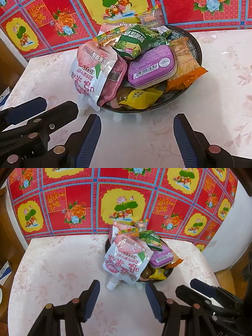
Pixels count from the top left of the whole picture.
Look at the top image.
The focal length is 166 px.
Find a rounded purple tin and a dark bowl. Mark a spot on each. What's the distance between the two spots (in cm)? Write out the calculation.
Rounded purple tin: pixel (151, 65), depth ≈ 18.2 cm
Dark bowl: pixel (194, 44), depth ≈ 22.8 cm
Gap in the image plane ≈ 7.4 cm
Depth gap = 22.8 - 18.2 = 4.6 cm
Straight-line distance = sqrt(gap in the image plane^2 + depth gap^2) = sqrt(7.4^2 + 4.6^2) = 8.7 cm
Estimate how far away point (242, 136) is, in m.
0.138
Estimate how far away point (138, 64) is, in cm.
19.7
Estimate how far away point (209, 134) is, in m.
0.155
